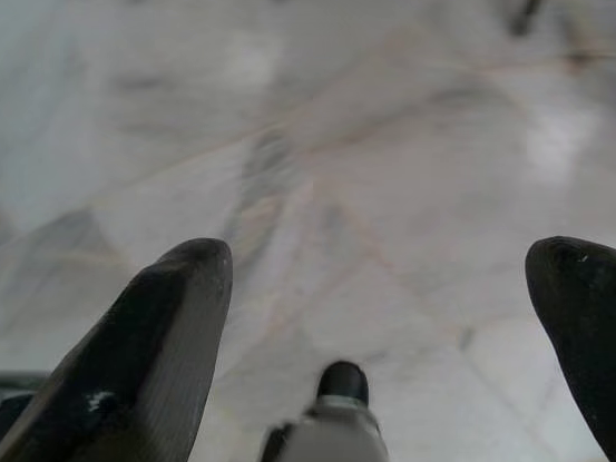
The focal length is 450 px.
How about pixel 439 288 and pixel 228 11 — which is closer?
pixel 439 288

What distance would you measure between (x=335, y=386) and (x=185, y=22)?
675 millimetres

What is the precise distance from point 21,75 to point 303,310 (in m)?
0.692

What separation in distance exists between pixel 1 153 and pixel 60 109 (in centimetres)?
13.6

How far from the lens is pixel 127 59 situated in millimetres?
823

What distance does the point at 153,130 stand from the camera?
31.27 inches

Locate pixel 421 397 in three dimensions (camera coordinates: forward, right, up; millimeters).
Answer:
(592, 150, -221)

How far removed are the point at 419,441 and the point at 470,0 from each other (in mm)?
734

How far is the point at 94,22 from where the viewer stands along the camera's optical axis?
0.840 metres

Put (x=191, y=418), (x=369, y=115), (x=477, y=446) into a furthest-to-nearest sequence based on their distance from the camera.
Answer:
(x=369, y=115)
(x=477, y=446)
(x=191, y=418)

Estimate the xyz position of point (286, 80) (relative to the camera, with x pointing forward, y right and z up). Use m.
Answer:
(0.782, -0.037, 0.259)

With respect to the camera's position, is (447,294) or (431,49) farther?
(431,49)

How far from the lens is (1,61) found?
0.857 m

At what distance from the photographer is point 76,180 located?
80.2 centimetres

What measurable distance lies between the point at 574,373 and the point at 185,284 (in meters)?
0.073

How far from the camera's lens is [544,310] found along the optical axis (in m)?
0.094

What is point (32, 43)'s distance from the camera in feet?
2.794

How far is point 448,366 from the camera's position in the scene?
1.950 ft

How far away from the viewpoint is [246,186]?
28.27 inches

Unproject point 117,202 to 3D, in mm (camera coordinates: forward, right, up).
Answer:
(778, -327, 50)

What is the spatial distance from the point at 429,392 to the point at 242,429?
26.1 centimetres

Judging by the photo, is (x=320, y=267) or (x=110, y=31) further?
(x=110, y=31)

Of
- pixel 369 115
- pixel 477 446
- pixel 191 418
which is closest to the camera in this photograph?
pixel 191 418
